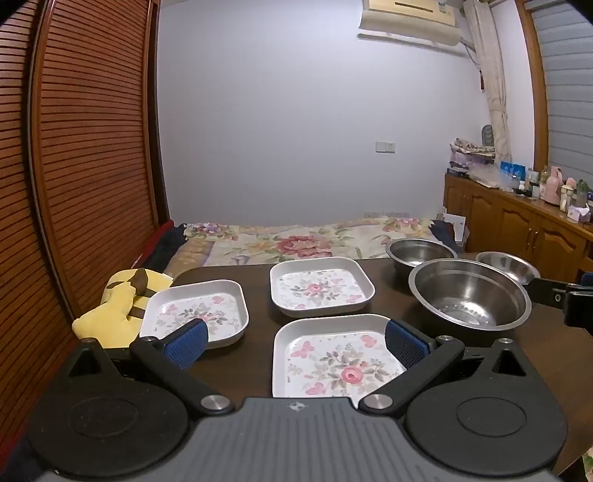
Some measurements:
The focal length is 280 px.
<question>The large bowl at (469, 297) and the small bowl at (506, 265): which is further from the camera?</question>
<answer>small bowl</answer>
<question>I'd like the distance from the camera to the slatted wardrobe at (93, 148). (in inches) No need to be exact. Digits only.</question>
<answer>28</answer>
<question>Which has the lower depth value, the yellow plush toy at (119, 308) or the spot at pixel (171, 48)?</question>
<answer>yellow plush toy at (119, 308)</answer>
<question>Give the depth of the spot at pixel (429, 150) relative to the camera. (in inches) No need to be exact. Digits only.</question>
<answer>83</answer>
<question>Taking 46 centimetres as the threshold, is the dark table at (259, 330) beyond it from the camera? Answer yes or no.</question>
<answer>no</answer>
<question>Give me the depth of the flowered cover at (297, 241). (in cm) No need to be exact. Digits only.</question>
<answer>139</answer>
